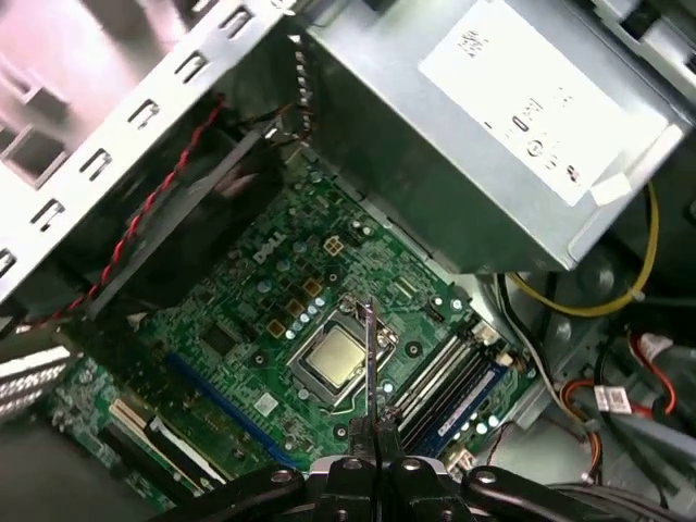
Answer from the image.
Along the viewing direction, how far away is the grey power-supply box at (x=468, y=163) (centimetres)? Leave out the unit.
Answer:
16
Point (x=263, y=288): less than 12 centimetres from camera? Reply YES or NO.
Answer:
NO.
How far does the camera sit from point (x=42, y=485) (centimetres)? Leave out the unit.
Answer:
24
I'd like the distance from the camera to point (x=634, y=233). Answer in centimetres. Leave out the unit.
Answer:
28
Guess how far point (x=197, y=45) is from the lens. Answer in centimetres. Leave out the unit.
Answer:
14
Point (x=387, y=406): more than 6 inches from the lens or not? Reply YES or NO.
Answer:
YES.
